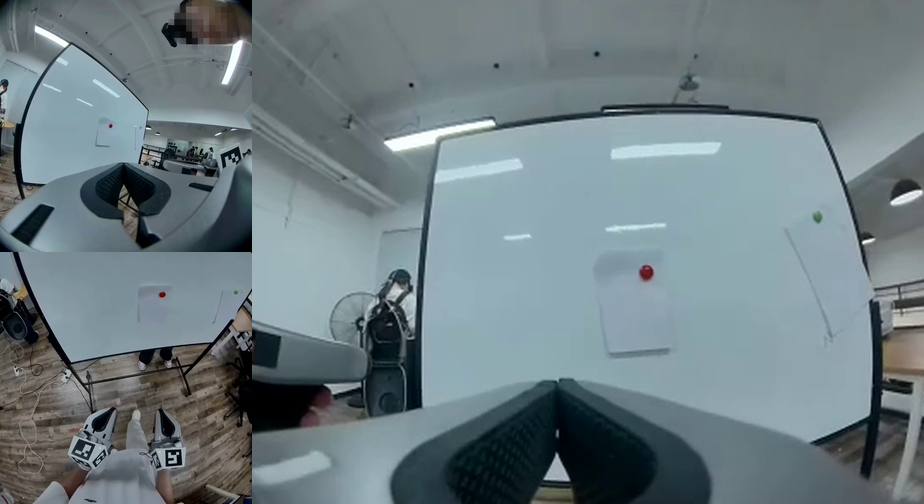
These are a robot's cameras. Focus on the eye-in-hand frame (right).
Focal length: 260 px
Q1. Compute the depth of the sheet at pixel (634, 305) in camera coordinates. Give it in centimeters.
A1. 50.2 cm

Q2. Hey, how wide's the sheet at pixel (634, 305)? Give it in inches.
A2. 5.7 in

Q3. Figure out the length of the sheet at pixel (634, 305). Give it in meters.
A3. 0.209 m

